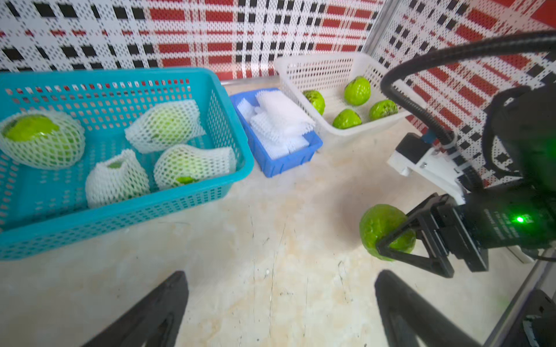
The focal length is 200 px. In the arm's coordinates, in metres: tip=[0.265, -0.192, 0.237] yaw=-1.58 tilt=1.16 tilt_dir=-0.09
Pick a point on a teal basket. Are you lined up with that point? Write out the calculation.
Teal basket: pixel (113, 98)
Where the gripper would land, going straight down: (249, 320)
Error right in the image: about -0.276 m
Error up in the image: about 0.292 m
Image right, in the arm's axes = (cos(yaw), sin(yaw)) = (cos(-1.58), sin(-1.58)) = (-0.009, -1.000)
Image up, in the arm's axes = (-sin(yaw), cos(yaw)) = (1.000, -0.009)
Move = error right * image right + error up * image up = -0.276 * (-0.009, -1.000) + 0.292 * (1.000, -0.009) = (0.294, 0.273) m
New position = tip + move = (0.265, -0.192) + (0.294, 0.273) = (0.559, 0.081) m
Distance to move = sqrt(0.294^2 + 0.273^2) = 0.401 m
Lined up (within 0.02 m)? 0.401 >= 0.02, so no
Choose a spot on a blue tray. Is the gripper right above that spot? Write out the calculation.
Blue tray: pixel (273, 168)
Where the gripper would land, going straight down: (249, 320)
Error right in the image: about 0.020 m
Error up in the image: about 0.221 m
Image right, in the arm's axes = (cos(yaw), sin(yaw)) = (cos(-1.58), sin(-1.58)) = (-0.009, -1.000)
Image up, in the arm's axes = (-sin(yaw), cos(yaw)) = (1.000, -0.009)
Move = error right * image right + error up * image up = 0.020 * (-0.009, -1.000) + 0.221 * (1.000, -0.009) = (0.221, -0.022) m
New position = tip + move = (0.265, -0.192) + (0.221, -0.022) = (0.486, -0.214) m
Distance to move = sqrt(0.221^2 + (-0.022)^2) = 0.222 m
Lined up (within 0.02 m)? 0.222 >= 0.02, so no
